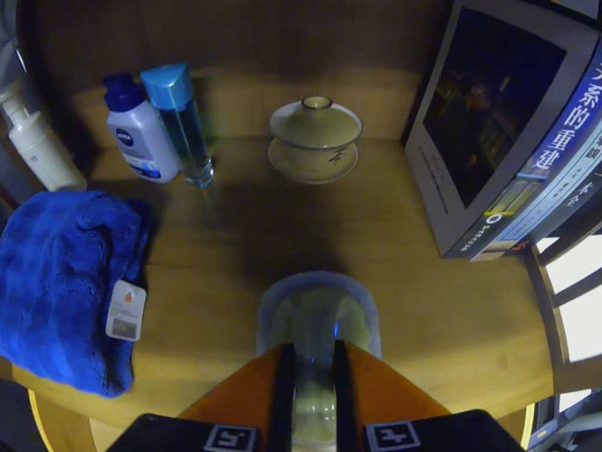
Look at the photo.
Prompt: Say the depth of the lidded tea bowl at x=315, y=138.
Response: 251 millimetres

Prompt: Say the depth of the wooden tabletop at x=452, y=321.
Response: 215 millimetres

Prompt: What's the as-the-crow-flies distance from point x=448, y=209 to the lidded tea bowl at x=315, y=138?
Response: 138 millimetres

Prompt: Checking: how far is point x=448, y=209 from my camera right now?
Response: 237 millimetres

Prompt: how far is the wooden tabletop at x=452, y=321 from point x=437, y=384 in real life
Response: 64 millimetres

Prompt: Point x=157, y=114 from point x=463, y=140, distance?
Response: 267 millimetres

Prompt: what depth is point x=437, y=384 at
Response: 182 millimetres

